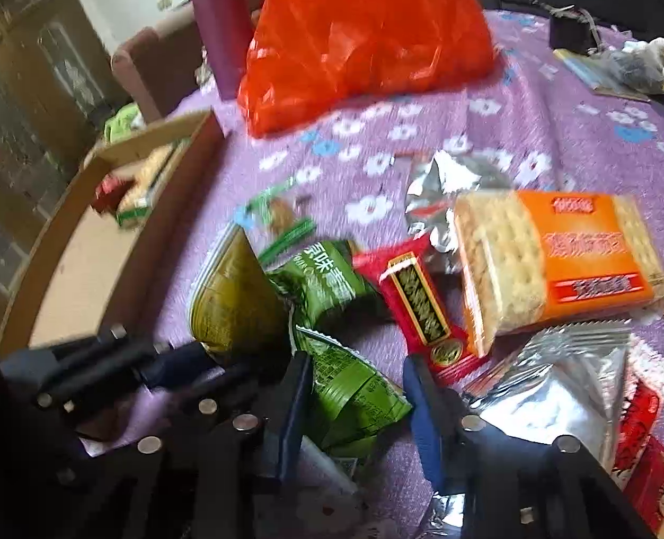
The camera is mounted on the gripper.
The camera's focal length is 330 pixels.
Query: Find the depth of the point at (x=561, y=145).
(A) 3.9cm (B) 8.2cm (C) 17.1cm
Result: C
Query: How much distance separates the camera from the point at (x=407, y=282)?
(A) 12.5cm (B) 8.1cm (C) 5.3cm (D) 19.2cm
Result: A
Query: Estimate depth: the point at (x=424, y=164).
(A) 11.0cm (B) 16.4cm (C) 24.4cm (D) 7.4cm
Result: B
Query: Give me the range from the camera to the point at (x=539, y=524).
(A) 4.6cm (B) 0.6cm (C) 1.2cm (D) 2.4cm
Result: A
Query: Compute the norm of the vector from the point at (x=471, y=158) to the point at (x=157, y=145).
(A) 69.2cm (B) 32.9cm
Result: B
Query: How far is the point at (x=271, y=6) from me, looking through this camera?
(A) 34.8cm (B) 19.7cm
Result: B
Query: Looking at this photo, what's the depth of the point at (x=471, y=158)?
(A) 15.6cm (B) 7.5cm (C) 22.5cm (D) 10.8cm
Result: A
